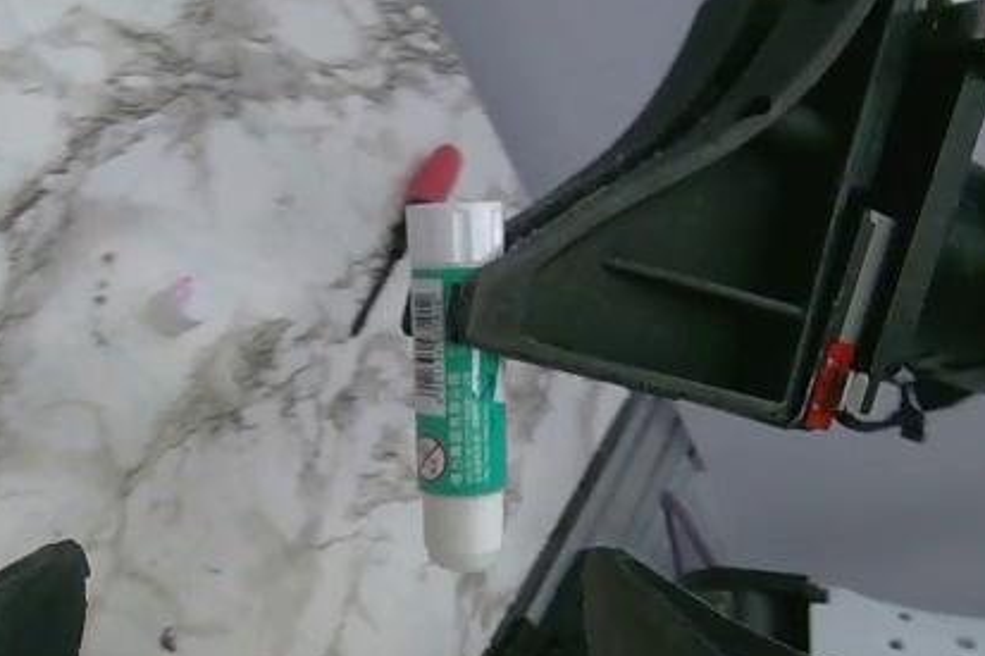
How wide should I open the fingers to get around the small white cap at pixel <466, 528>, in m?
0.016 metres
Which lies at the greater depth: the red-handled screwdriver at pixel <432, 182> or the small white cap at pixel <466, 528>?
the red-handled screwdriver
How far away from the viewer does the glue stick at pixel <454, 237> sit, in m?
0.191 metres
Tell me how far it is between the small white cap at pixel <466, 528> and the red-handled screwdriver at pixel <432, 182>. (in m)
0.396 metres
